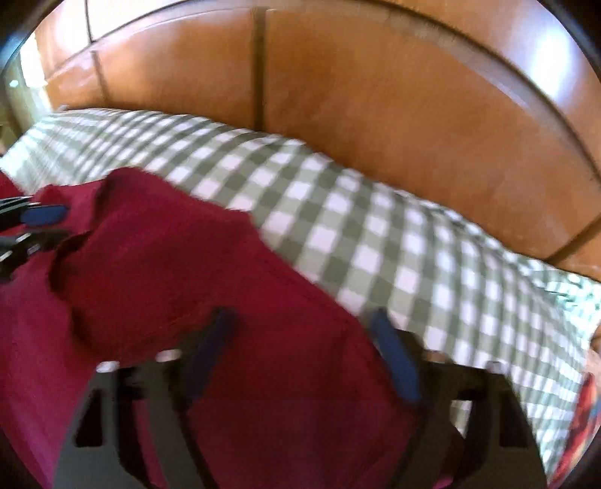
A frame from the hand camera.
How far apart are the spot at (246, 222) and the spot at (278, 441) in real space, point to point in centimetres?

12.2 cm

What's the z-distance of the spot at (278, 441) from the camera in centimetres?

8.3 cm

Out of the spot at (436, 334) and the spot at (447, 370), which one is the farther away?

the spot at (436, 334)

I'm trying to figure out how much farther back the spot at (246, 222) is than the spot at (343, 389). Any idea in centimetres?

3.7 cm

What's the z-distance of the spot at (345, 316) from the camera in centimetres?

11.9 cm

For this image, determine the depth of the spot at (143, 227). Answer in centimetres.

12.8 cm

